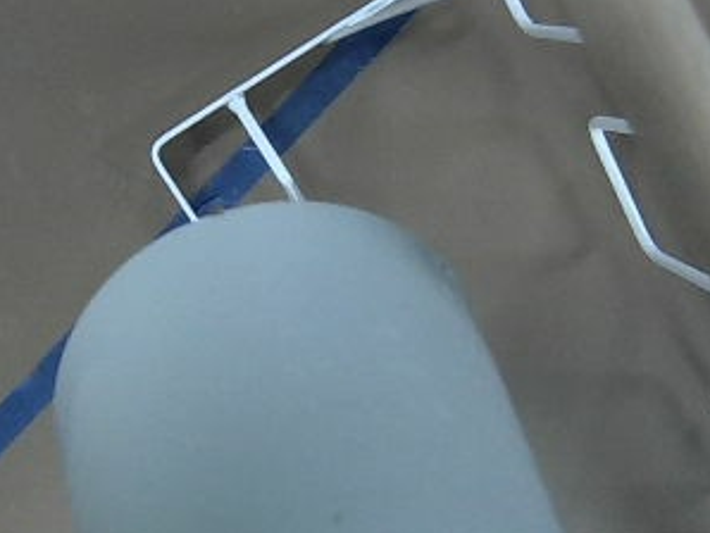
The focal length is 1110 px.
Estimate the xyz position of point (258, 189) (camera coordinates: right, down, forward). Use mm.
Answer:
(-26, -21, 300)

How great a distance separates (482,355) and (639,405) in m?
0.191

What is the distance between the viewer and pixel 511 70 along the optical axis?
30.8 cm

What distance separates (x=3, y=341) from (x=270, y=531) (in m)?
0.197

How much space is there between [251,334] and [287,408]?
12mm

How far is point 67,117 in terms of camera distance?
29.1 centimetres

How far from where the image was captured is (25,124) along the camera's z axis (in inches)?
11.39

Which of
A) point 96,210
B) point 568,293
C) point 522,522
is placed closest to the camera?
point 522,522

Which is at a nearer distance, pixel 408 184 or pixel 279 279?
pixel 279 279

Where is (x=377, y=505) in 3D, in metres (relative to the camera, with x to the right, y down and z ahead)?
(0.002, 0.026, 0.121)

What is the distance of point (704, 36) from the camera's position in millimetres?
139

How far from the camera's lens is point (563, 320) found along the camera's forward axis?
0.321 metres

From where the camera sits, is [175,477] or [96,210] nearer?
[175,477]

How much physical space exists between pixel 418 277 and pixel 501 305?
168 millimetres

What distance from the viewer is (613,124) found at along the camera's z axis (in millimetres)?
311

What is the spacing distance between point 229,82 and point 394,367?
17.8 centimetres

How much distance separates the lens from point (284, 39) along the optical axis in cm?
29.8

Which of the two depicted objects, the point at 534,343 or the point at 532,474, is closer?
the point at 532,474

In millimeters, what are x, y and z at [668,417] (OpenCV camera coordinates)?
(91, 44, 330)

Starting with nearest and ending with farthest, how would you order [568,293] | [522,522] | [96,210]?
1. [522,522]
2. [96,210]
3. [568,293]

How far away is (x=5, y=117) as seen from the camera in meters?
0.288

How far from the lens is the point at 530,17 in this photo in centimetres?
30.5

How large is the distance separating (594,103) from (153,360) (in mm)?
205
